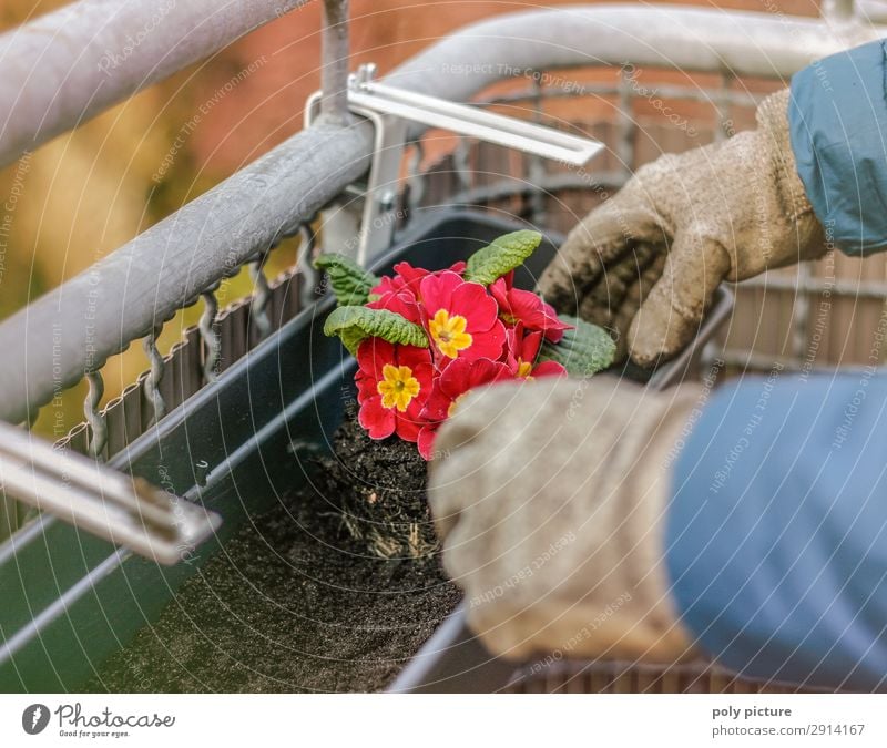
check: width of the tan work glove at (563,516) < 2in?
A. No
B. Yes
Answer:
A
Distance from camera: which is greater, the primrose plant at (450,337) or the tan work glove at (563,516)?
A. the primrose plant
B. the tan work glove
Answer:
A
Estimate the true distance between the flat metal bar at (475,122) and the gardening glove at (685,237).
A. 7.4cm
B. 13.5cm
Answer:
B
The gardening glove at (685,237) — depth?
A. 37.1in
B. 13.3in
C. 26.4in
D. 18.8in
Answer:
A
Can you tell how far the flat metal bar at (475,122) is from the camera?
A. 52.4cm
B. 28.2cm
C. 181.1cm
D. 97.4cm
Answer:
D
